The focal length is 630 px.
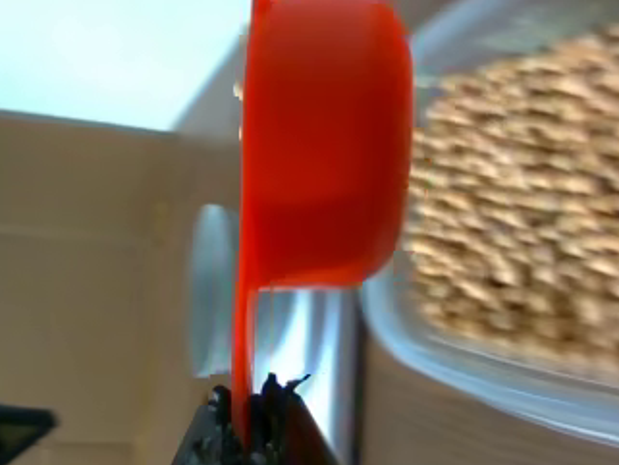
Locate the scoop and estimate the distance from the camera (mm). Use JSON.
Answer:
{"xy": [326, 151], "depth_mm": 97}

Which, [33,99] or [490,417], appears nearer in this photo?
[490,417]

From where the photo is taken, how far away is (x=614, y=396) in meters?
0.15

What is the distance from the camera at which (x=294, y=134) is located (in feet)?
0.32

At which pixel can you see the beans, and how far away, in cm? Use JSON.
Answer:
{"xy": [606, 188], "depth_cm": 17.3}

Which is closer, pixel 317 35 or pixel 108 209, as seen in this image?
pixel 317 35

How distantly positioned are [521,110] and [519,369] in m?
0.08

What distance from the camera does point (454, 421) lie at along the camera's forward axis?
0.30 m

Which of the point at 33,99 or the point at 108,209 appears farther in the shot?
the point at 108,209

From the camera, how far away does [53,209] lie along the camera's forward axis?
3.722 feet

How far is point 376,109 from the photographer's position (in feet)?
0.32

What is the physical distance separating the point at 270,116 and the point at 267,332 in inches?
12.58

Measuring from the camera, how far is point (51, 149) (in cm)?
114.2

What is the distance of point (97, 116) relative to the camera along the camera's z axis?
1.14 m

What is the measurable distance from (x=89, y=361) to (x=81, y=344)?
1.41 inches

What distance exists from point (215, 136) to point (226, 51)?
11.1cm

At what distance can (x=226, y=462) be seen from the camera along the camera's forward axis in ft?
0.25

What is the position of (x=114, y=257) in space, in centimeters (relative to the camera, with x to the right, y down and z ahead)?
(-37.6, 4.8, 117.2)

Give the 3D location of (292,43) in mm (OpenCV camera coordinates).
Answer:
(-3, -29, 97)
